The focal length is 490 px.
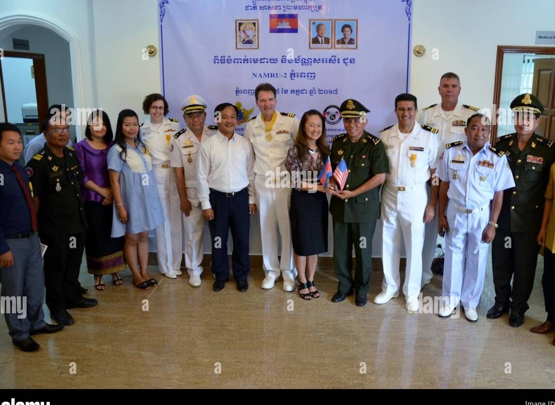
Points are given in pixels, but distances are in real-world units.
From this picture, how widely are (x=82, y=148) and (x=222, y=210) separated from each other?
1277 millimetres

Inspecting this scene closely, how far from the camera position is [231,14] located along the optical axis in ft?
15.5

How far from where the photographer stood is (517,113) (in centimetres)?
361

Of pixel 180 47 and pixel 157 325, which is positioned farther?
pixel 180 47

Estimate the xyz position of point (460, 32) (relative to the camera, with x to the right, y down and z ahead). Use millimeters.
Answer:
(1729, -1603, 4576)

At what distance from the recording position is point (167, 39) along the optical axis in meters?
4.84

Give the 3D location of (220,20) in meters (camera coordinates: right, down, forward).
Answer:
(-0.55, -1.76, 4.75)

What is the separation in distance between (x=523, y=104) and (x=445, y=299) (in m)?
1.65

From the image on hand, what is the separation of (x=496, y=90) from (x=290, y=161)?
2189 mm

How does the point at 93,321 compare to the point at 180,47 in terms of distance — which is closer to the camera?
the point at 93,321

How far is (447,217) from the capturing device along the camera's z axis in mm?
3907

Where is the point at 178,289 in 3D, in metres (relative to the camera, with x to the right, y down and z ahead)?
(-0.92, 0.81, 4.58)

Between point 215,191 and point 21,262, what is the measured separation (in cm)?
163

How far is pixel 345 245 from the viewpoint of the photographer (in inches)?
167

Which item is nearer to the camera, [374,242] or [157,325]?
[157,325]

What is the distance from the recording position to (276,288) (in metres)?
4.58

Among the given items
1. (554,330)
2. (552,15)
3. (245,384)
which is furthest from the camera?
(552,15)

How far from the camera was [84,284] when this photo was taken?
15.4 ft

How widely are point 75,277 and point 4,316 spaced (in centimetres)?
64

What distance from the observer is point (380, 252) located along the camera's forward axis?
505 cm

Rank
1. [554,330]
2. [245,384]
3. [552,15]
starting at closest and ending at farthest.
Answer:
[245,384]
[554,330]
[552,15]

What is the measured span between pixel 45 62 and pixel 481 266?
6.81 meters

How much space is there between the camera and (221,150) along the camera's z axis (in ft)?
14.0
